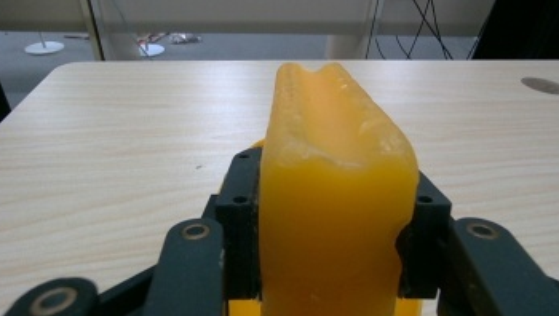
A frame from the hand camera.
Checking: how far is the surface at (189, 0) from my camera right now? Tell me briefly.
The scene depth at the surface at (189, 0) is 141.3 cm.

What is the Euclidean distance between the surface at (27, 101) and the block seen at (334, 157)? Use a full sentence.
From the surface at (27, 101) to the block seen at (334, 157) it is 33.8 cm.

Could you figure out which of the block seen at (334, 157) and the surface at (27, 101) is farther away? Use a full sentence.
Between the block seen at (334, 157) and the surface at (27, 101), the more distant from the lens is the surface at (27, 101).

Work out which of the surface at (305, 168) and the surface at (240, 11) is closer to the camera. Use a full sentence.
Of the surface at (305, 168) and the surface at (240, 11), the shallower in depth is the surface at (305, 168).

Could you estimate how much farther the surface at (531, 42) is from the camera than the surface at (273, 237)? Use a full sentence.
The difference in camera distance, the surface at (531, 42) minus the surface at (273, 237), is 115.0 cm.

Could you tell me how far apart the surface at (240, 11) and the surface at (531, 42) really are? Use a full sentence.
The actual distance between the surface at (240, 11) and the surface at (531, 42) is close to 113.5 cm.

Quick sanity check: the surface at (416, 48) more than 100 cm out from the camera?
Yes.

